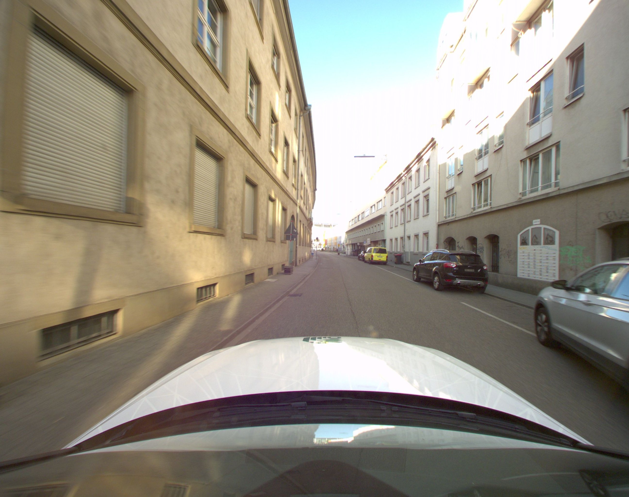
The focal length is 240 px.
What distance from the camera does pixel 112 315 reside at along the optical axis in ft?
12.1

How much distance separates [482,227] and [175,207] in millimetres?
13259

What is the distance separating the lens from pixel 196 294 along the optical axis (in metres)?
5.65

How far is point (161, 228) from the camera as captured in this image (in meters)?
4.53

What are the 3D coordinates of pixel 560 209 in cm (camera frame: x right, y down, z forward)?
(790, -120, 770)

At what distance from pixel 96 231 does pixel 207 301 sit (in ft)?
10.5

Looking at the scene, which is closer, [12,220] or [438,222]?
[12,220]

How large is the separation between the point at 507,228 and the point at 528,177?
214 cm

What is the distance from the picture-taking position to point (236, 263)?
308 inches

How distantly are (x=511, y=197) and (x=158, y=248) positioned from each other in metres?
12.6

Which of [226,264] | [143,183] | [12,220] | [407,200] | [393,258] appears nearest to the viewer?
[12,220]

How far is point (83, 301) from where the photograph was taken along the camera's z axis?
3.20 meters

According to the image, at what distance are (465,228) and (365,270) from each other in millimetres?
6800

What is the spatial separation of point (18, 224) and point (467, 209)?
16.0 meters

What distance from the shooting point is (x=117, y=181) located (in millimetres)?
3809

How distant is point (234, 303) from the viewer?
20.3ft

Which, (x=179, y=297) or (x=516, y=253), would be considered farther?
(x=516, y=253)

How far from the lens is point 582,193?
7.01 m

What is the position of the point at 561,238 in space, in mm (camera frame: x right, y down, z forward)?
(7886, -281, 7662)

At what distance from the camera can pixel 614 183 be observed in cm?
620

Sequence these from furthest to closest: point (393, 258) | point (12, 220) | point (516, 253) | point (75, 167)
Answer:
point (393, 258) → point (516, 253) → point (75, 167) → point (12, 220)

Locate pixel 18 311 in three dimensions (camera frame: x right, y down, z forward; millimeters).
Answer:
(-3257, 685, 2552)

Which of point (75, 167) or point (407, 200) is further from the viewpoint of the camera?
point (407, 200)
